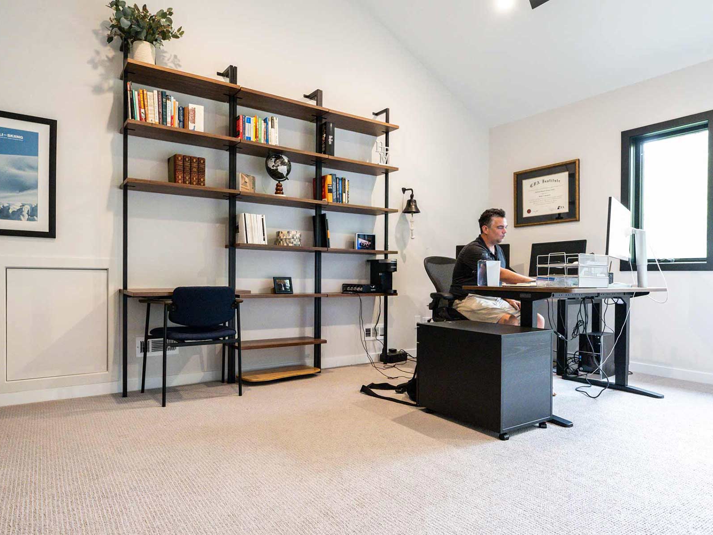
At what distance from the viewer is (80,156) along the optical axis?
125 inches

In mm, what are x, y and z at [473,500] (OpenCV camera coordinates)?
(435, 870, 1752)

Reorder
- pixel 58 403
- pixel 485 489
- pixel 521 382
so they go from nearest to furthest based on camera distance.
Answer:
pixel 485 489, pixel 521 382, pixel 58 403

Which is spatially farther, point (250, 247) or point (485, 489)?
point (250, 247)

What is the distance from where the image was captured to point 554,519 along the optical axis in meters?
1.62

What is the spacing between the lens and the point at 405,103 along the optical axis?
4.95 meters

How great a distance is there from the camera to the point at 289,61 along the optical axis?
413 centimetres

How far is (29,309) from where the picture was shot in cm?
298

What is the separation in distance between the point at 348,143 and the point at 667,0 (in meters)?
2.71

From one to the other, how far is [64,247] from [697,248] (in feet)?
16.4

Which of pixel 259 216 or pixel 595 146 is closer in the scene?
pixel 259 216

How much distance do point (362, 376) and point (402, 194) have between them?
198 centimetres

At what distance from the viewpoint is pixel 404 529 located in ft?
5.02

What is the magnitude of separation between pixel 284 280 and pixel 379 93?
87.7 inches

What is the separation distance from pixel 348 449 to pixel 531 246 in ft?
11.9

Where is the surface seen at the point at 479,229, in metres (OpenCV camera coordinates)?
(1.46, -0.45, 5.58)

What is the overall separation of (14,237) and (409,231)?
3.43 meters

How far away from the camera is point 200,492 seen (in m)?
1.77

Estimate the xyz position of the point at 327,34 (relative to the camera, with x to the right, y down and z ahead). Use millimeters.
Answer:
(-279, -2203, 4383)

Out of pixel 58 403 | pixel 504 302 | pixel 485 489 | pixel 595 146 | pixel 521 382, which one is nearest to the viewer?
pixel 485 489

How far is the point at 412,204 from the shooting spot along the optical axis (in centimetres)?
472

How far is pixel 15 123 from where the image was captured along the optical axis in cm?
296

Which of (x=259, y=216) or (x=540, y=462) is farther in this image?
(x=259, y=216)
